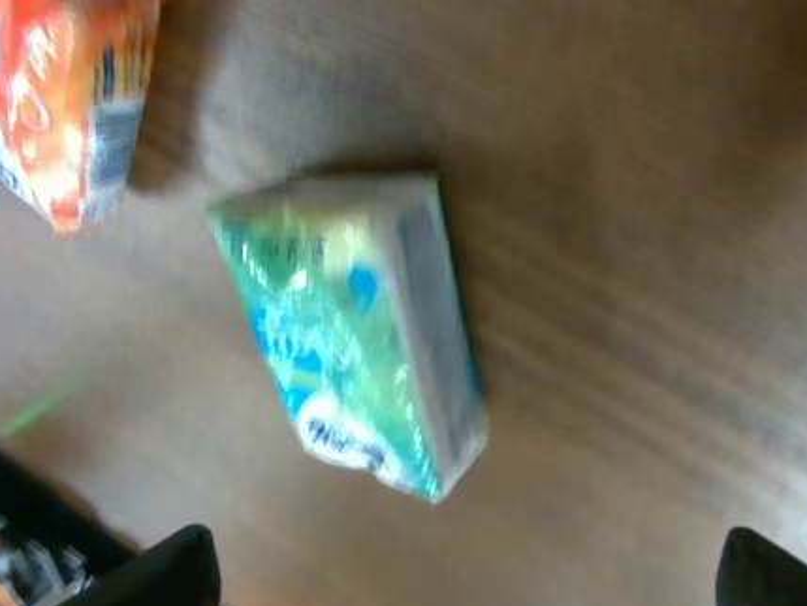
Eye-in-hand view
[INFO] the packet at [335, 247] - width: 2 inches
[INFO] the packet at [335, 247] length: 3 inches
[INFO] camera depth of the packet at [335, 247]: 5 inches
